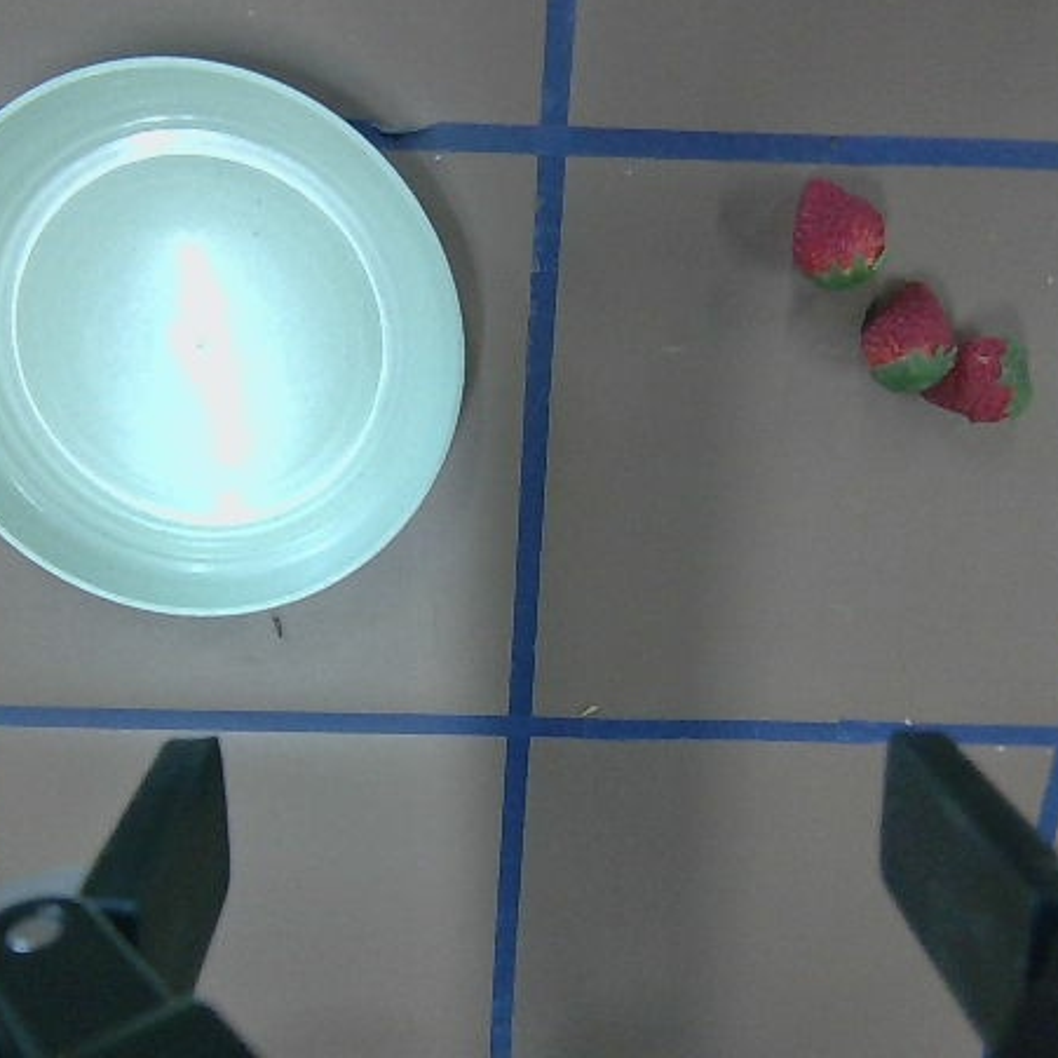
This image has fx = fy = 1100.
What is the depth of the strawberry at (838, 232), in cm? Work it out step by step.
Physical size ≈ 3.1 cm
Opposite edges: (814, 281), (856, 197)
Apparent size = √((856 − 814)² + (281 − 197)²) = 94 px
Distance from the camera = focal length × physical size ÷ apparent size = 1100 × 3.1 ÷ 94 = 36.3 cm
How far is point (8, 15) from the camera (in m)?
0.371
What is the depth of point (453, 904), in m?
0.499
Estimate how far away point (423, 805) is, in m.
0.481
